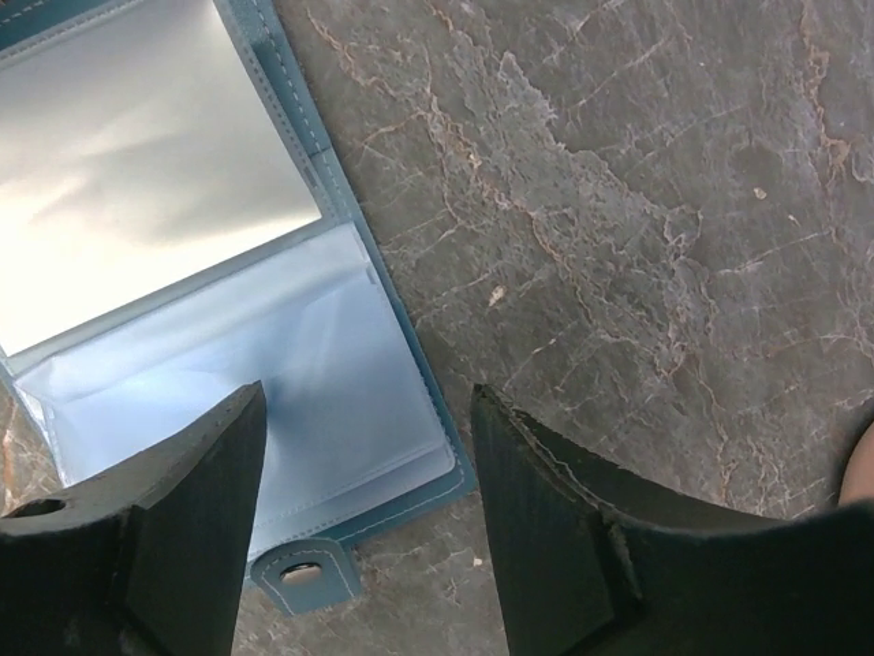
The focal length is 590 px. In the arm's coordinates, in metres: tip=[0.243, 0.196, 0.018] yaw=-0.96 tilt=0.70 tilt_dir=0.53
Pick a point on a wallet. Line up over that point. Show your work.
Wallet: at (141, 245)
Spot straight below the gripper: (365, 385)
Gap right in the image ~ -0.056 m
Gap up in the image ~ 0.037 m
Image right, in the arm's axes = (cos(yaw), sin(yaw)) = (cos(-0.96), sin(-0.96)) = (0.574, -0.819)
Image up, in the arm's axes = (-sin(yaw), cos(yaw)) = (0.819, 0.574)
Move = gap right * image right + gap up * image up = -0.056 * (0.574, -0.819) + 0.037 * (0.819, 0.574) = (-0.002, 0.067) m
New position = tip + move = (0.243, 0.196) + (-0.002, 0.067) = (0.241, 0.263) m
Length of the move = sqrt((-0.002)**2 + 0.067**2) = 0.067 m
Already lined up (within 0.02 m)? 0.067 >= 0.02, so no
